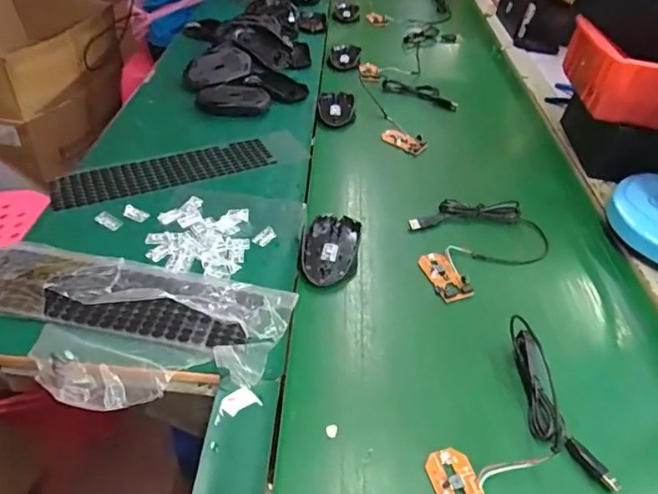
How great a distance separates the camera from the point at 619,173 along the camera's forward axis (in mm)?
720

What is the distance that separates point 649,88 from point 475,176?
317 millimetres

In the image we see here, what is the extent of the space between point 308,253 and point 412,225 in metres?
0.142

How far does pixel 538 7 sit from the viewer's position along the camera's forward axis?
3.722ft

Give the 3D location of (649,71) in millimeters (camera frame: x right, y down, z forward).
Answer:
(410, -225, 619)

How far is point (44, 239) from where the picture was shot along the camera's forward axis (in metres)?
0.527

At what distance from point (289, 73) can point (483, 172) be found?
409mm

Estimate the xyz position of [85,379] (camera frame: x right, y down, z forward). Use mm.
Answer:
(-204, 111, 406)

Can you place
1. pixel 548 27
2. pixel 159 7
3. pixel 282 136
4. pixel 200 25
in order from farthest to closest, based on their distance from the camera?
pixel 159 7 → pixel 548 27 → pixel 200 25 → pixel 282 136

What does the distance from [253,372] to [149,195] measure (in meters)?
0.290

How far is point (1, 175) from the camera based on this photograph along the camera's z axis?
1.196m

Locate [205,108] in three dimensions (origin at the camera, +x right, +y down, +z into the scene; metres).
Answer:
(-0.189, -0.213, 0.743)

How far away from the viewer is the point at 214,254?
1.699ft

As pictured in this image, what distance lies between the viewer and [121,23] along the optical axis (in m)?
1.483

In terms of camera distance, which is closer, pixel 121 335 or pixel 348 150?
pixel 121 335

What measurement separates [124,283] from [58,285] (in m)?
0.056

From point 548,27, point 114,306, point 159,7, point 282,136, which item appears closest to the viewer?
point 114,306

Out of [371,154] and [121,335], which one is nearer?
[121,335]

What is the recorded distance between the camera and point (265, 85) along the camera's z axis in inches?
33.02

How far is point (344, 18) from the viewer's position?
1.219 m

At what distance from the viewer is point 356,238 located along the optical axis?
0.579 metres

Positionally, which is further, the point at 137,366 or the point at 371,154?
the point at 371,154

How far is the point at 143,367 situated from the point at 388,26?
1.062 metres
